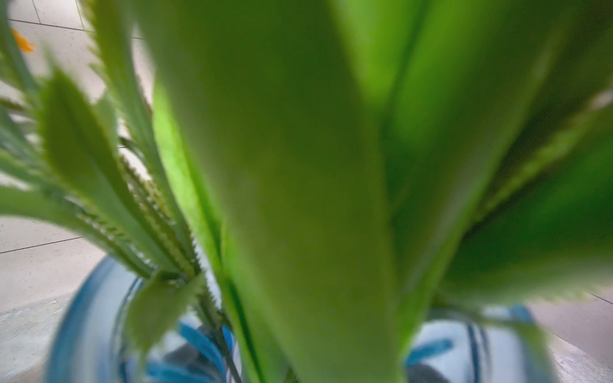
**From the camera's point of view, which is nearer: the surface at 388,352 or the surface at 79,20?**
The surface at 388,352 is the nearer one.

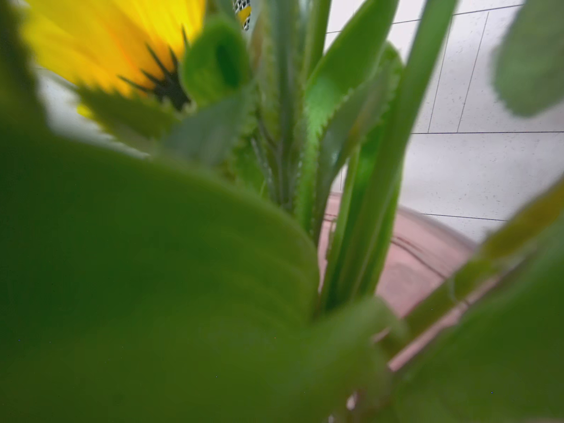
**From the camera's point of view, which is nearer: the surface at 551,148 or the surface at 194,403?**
The surface at 194,403 is the nearer one.

